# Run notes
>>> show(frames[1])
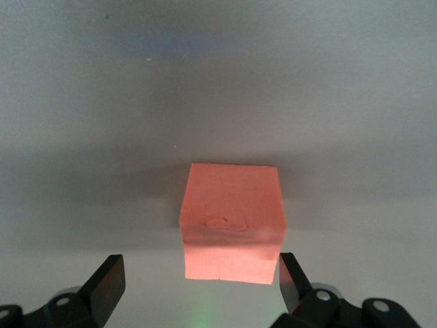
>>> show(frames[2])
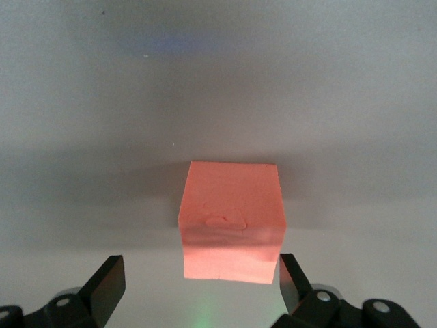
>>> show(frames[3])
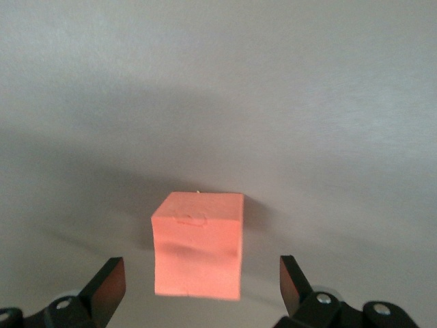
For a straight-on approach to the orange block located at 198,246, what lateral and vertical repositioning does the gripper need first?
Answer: left by 0.3cm, up by 0.4cm
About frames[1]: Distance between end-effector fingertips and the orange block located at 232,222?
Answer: 3.6cm
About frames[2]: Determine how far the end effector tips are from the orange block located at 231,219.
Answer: 3.8cm
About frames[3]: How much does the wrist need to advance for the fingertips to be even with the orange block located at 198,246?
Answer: 1.4cm
